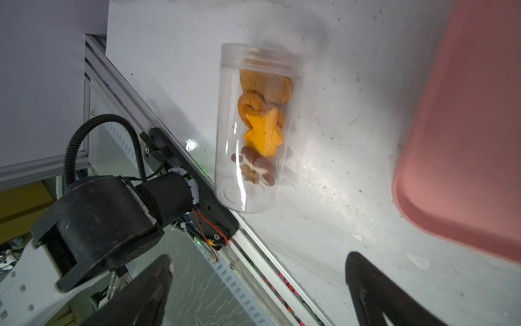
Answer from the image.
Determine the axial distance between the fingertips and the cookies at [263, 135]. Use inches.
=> 3.7
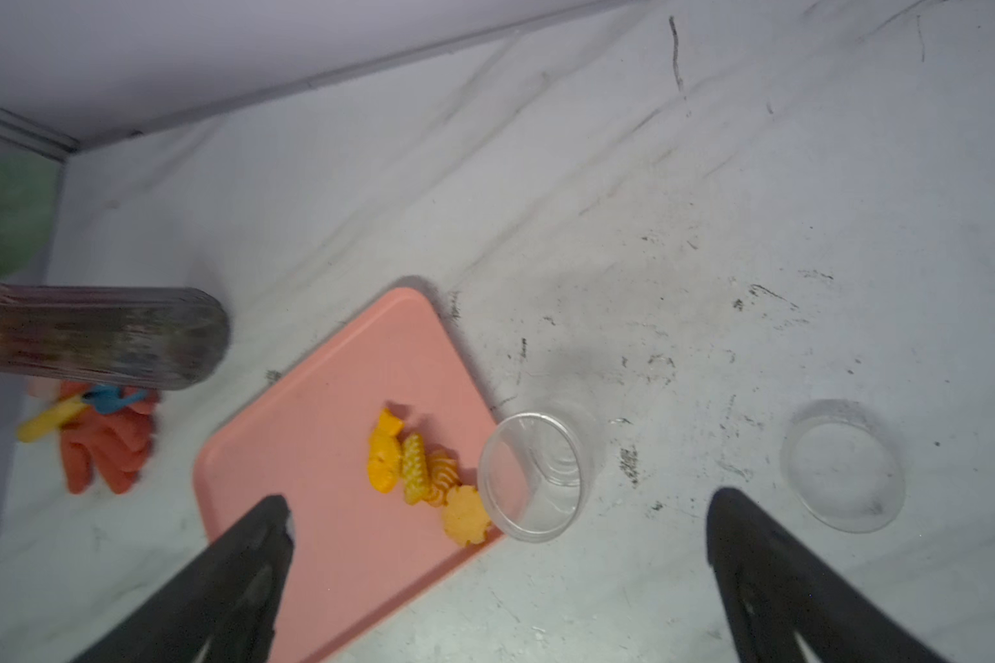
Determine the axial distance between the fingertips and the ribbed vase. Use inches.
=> 9.6
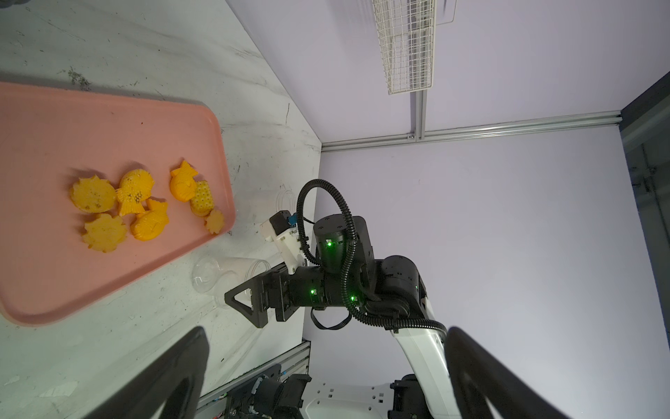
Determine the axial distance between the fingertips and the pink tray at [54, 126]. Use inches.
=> 7.7
